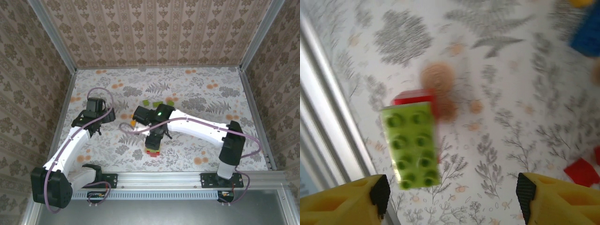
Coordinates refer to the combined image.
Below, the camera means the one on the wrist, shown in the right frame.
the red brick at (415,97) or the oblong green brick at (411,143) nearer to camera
The oblong green brick.
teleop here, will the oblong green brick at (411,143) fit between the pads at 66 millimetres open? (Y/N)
Y.
